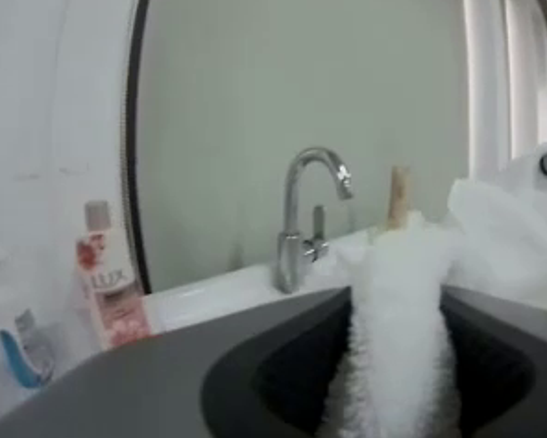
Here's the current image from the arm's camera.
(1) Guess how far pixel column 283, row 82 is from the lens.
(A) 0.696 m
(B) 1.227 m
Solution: (A) 0.696 m
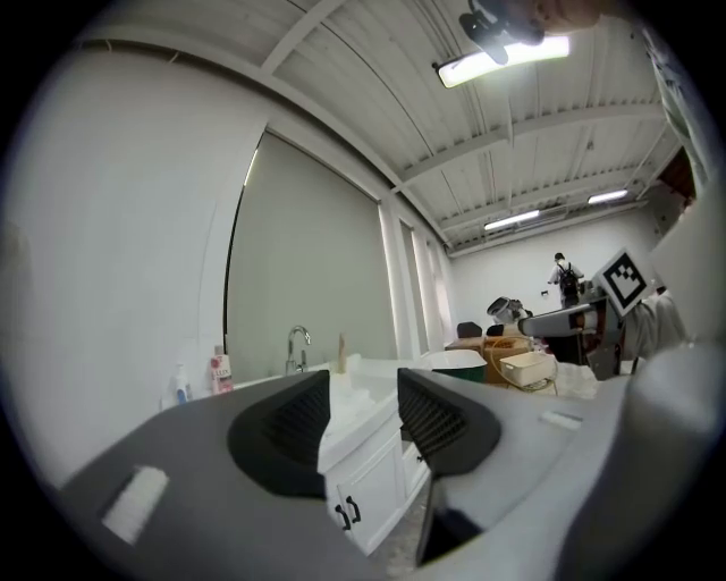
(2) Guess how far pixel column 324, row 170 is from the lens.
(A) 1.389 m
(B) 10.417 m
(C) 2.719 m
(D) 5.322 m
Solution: (A) 1.389 m
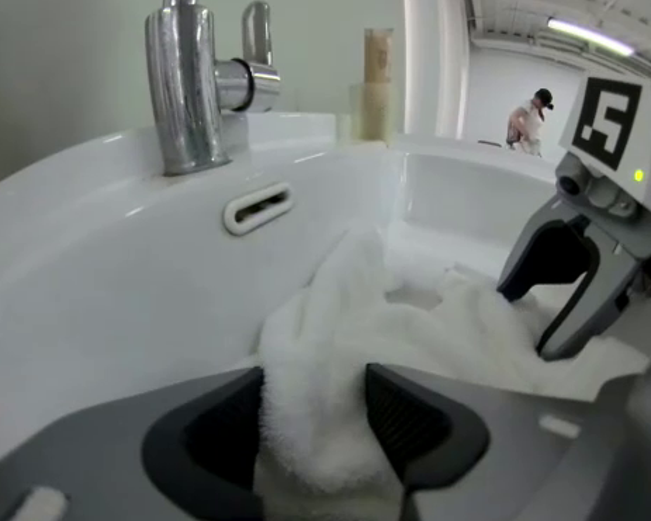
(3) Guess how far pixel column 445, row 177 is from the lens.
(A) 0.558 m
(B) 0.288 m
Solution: (B) 0.288 m
